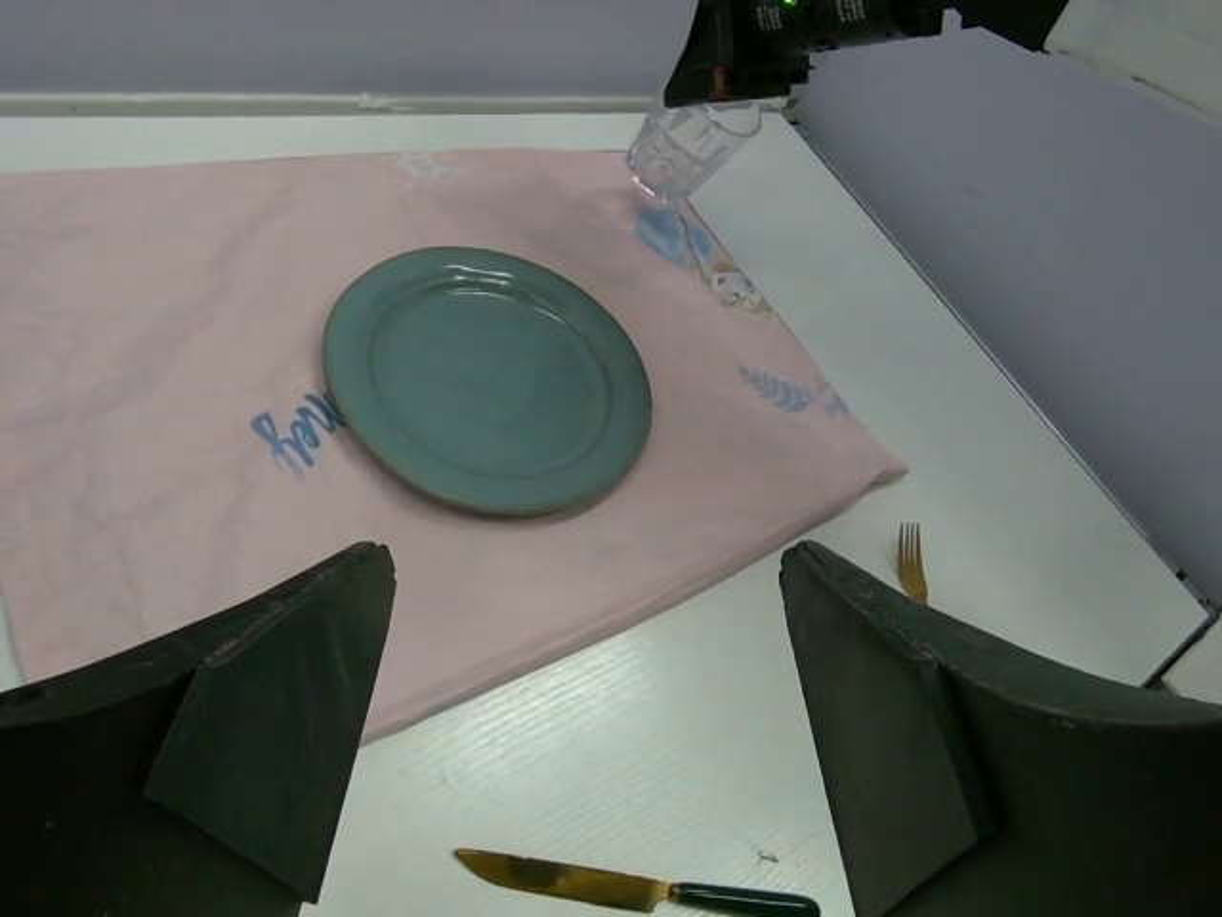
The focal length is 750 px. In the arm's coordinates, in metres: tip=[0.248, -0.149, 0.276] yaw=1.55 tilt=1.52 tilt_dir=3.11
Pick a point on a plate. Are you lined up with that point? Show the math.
Plate: pixel (482, 373)
Spot straight below the gripper: (411, 816)
Gap right in the image: about 0.002 m
Gap up in the image: about 0.271 m
Image right, in the arm's axes = (cos(yaw), sin(yaw)) = (cos(1.55), sin(1.55)) = (0.021, 1.000)
Image up, in the arm's axes = (-sin(yaw), cos(yaw)) = (-1.000, 0.021)
Move = gap right * image right + gap up * image up = 0.002 * (0.021, 1.000) + 0.271 * (-1.000, 0.021) = (-0.271, 0.008) m
New position = tip + move = (0.248, -0.149) + (-0.271, 0.008) = (-0.023, -0.141) m
Distance to move = sqrt((-0.271)^2 + 0.008^2) = 0.271 m
Lined up (within 0.02 m)? 0.271 >= 0.02, so no
